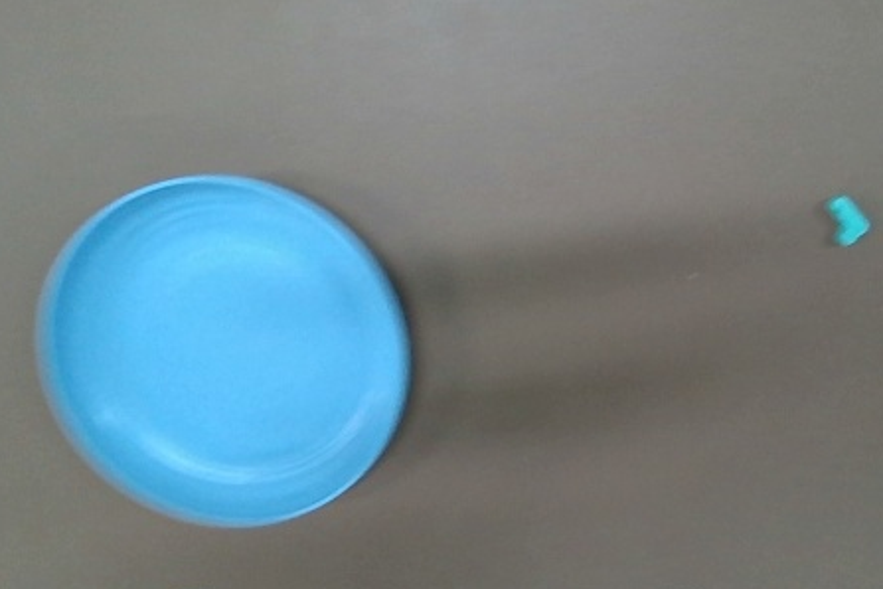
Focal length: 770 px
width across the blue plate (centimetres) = 19.9
